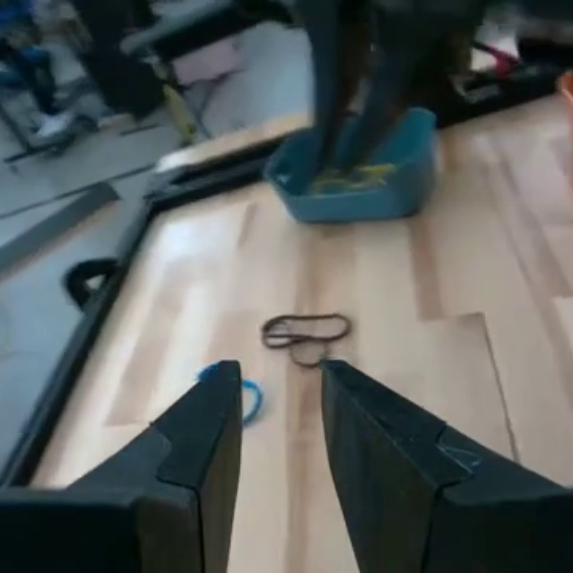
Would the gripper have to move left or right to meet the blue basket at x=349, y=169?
Right.
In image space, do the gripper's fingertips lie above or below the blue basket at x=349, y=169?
Below.
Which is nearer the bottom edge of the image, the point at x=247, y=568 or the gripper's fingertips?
The point at x=247, y=568.
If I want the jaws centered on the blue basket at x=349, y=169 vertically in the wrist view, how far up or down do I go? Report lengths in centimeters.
Up by 2.6 cm.
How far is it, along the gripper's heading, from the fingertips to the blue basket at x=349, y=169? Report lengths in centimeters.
15.9 cm.
